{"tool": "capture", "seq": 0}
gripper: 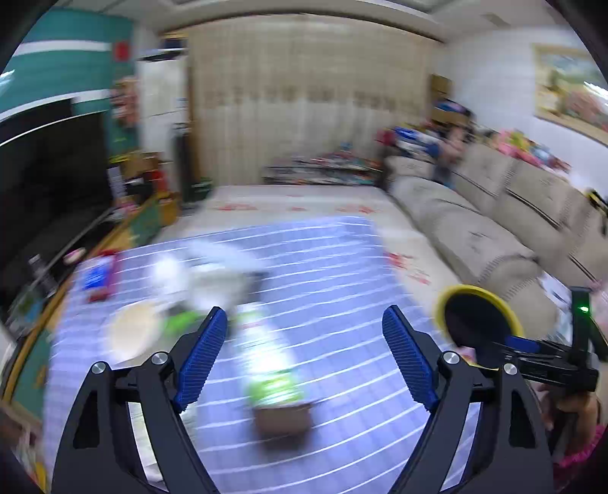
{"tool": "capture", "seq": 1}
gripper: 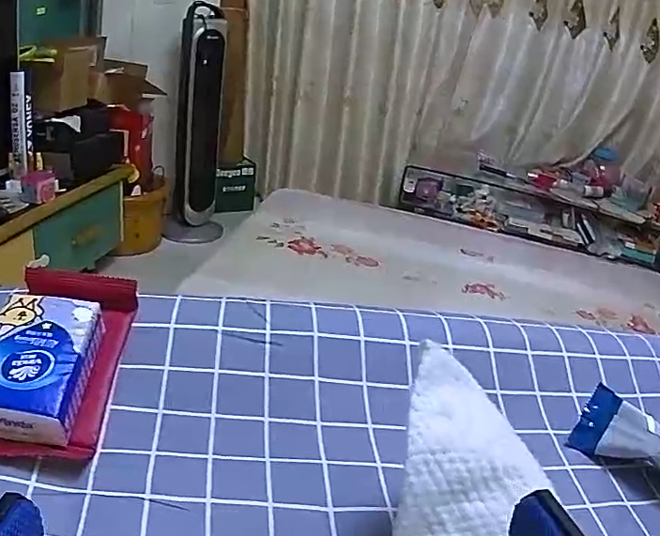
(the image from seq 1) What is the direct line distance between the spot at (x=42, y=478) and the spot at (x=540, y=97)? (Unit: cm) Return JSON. {"value_cm": 277.7}
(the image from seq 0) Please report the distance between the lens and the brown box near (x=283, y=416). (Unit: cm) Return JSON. {"value_cm": 16.3}
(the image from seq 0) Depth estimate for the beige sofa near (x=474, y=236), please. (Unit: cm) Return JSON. {"value_cm": 105.8}
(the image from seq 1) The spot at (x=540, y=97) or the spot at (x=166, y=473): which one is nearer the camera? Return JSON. {"value": "spot at (x=166, y=473)"}
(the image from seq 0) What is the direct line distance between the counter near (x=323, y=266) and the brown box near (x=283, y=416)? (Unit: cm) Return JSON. {"value_cm": 28.5}
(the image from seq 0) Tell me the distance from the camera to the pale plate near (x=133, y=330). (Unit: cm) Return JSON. {"value_cm": 20.0}
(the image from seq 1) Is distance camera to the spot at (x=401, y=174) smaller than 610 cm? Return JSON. {"value": true}
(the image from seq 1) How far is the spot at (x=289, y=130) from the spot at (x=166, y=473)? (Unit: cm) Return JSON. {"value_cm": 263.2}
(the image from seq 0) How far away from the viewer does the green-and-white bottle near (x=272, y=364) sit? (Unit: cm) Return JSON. {"value_cm": 20.6}
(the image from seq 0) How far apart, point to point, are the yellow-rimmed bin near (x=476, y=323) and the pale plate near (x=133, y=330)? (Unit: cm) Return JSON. {"value_cm": 66.8}
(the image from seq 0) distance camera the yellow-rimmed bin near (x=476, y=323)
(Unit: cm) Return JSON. {"value_cm": 43.6}
